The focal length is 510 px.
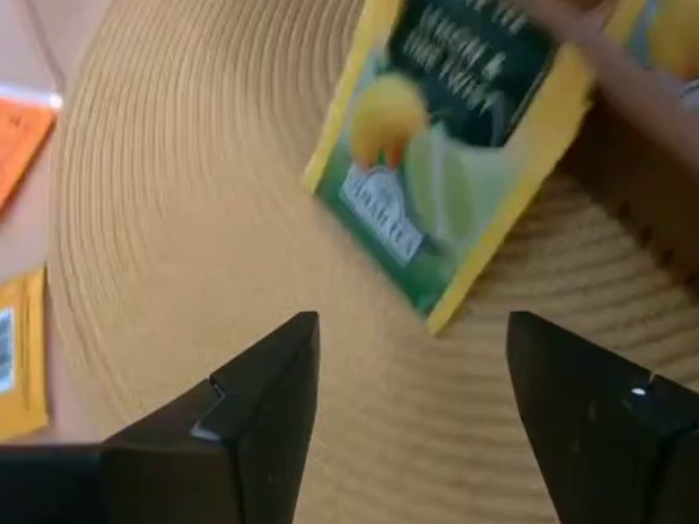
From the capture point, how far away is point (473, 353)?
0.131 m

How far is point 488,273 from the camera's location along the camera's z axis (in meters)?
0.136

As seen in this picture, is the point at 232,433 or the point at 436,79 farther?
the point at 436,79

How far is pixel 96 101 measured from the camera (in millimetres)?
223

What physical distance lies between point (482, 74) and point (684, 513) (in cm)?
8.4

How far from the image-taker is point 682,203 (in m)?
0.105

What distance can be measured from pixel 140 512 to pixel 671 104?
3.74 inches

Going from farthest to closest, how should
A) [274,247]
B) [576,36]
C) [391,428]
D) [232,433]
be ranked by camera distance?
[274,247] → [391,428] → [576,36] → [232,433]

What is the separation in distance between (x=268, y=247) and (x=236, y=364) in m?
0.087

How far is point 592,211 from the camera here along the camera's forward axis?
13.0 cm

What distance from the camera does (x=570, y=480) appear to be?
0.262ft

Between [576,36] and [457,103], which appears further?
[457,103]

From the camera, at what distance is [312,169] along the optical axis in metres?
0.161

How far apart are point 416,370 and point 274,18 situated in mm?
143

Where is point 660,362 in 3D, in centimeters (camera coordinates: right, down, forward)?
(7.1, 2.3, 11.4)

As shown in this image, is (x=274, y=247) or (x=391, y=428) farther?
(x=274, y=247)

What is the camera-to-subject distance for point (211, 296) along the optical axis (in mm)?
169

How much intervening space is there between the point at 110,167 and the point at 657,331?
0.196 metres

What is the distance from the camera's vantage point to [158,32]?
0.221 meters

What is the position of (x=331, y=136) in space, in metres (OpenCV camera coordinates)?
(-0.005, -0.037, 0.149)

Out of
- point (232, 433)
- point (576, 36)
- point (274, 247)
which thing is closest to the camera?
point (232, 433)

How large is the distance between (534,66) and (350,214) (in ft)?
0.224

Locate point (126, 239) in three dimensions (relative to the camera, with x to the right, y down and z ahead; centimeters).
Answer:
(-8.1, -0.8, 19.1)
